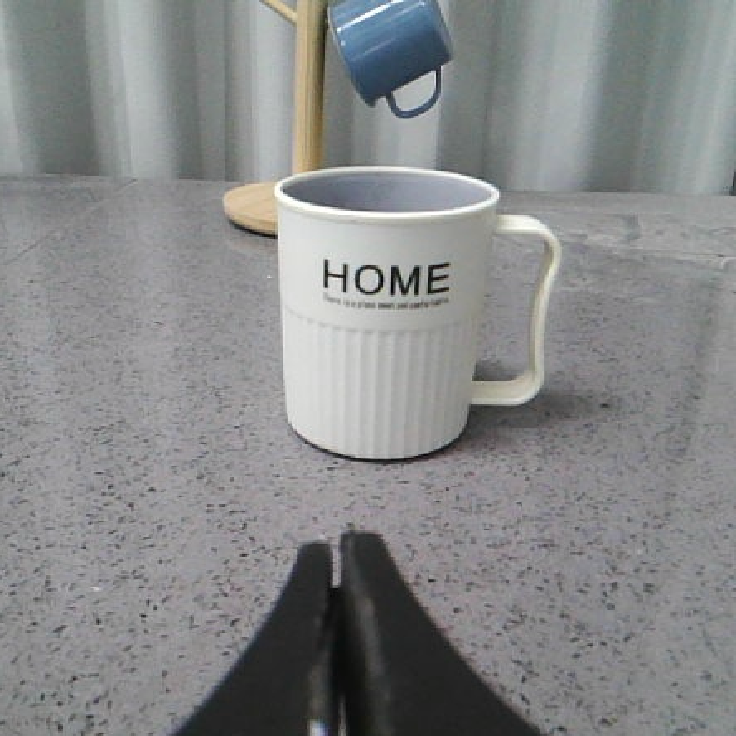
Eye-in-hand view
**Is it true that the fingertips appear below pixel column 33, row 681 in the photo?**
No

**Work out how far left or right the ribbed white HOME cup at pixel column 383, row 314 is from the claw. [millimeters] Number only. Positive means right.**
13

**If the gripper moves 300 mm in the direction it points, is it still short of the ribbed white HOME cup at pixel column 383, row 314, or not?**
No

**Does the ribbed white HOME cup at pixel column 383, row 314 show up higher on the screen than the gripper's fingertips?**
Yes

